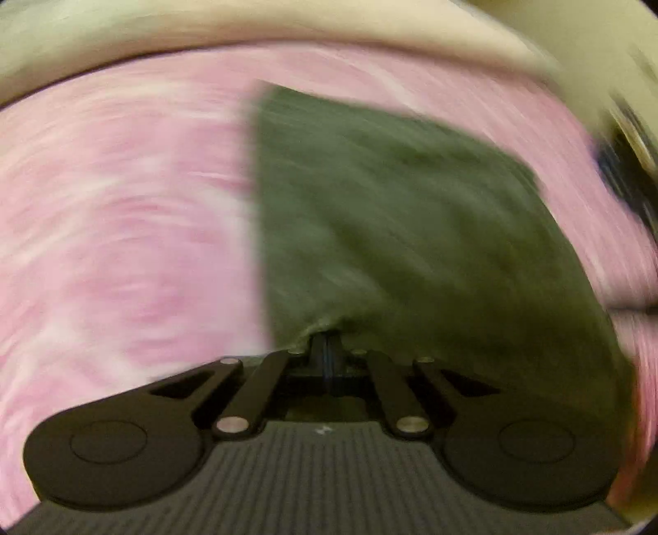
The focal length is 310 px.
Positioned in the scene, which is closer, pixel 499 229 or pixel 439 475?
pixel 439 475

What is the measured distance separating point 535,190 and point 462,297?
206mm

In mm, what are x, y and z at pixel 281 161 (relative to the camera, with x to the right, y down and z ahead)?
(-34, -82, 242)

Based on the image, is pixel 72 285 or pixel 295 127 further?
pixel 295 127

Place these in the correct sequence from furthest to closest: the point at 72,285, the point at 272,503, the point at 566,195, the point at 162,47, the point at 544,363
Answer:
1. the point at 566,195
2. the point at 162,47
3. the point at 544,363
4. the point at 72,285
5. the point at 272,503

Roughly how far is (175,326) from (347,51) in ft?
1.556

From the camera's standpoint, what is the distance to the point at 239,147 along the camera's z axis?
0.249 meters

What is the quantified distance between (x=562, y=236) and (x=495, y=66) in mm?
569

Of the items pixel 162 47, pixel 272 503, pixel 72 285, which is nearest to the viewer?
pixel 272 503

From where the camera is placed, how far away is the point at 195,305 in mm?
169

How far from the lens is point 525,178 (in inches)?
11.50

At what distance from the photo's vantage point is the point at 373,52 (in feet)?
1.432

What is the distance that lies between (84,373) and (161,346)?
0.054 metres

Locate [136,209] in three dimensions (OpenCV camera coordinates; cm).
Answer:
(-13.7, -3.8, 19.3)

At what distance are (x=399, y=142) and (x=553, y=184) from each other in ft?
0.921

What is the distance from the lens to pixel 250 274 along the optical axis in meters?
0.189

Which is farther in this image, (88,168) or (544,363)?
(88,168)

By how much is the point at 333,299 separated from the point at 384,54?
1.570ft

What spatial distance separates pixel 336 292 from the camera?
0.616ft

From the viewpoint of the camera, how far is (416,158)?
267 mm

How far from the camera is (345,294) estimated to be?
187 millimetres

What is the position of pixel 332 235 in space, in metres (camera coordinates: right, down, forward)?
(0.006, -0.018, 0.211)

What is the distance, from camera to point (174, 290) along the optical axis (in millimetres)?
170
